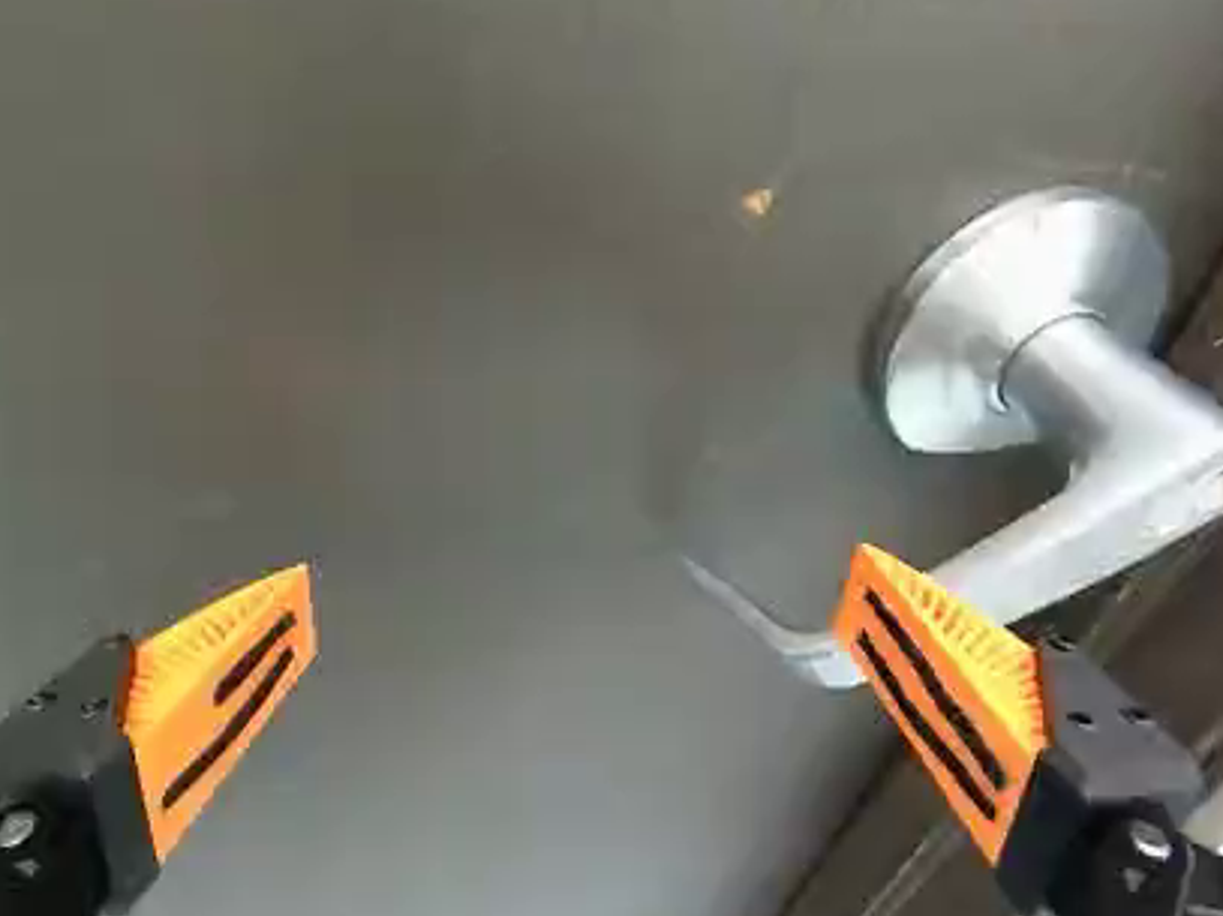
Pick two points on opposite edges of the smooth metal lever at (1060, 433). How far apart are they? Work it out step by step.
Physical span ~ 9.1 cm
Edges: (952, 235), (1130, 562)
Apparent span = sqrt((1130 - 952)**2 + (562 - 235)**2) = 372 px
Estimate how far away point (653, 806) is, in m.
0.333
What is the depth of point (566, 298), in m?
0.185
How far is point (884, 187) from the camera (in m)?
0.183
